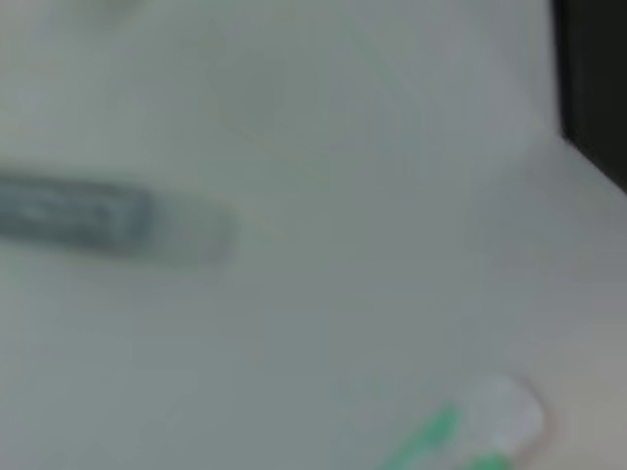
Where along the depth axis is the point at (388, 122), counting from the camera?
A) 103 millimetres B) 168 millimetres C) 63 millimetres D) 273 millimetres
D)
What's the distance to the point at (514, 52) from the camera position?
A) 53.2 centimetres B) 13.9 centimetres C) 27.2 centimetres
C)
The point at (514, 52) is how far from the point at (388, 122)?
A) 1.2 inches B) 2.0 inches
A)
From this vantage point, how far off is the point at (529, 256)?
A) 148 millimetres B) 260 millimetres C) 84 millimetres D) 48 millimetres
B)
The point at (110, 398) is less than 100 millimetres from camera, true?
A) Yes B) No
B)
